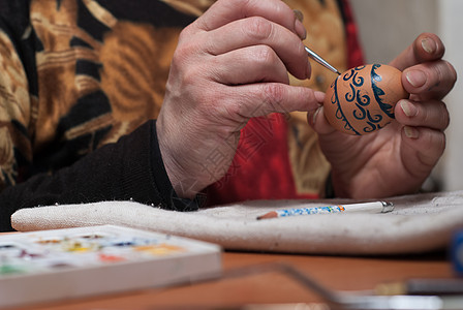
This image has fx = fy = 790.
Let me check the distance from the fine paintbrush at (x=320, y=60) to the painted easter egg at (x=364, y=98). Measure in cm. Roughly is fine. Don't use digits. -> Seven centimetres
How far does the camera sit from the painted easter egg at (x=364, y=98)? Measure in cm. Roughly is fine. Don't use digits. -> Forty-eight centimetres
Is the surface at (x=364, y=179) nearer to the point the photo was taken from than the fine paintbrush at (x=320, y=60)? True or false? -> False
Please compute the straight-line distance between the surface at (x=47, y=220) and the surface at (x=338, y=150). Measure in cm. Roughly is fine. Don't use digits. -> Twenty-six centimetres
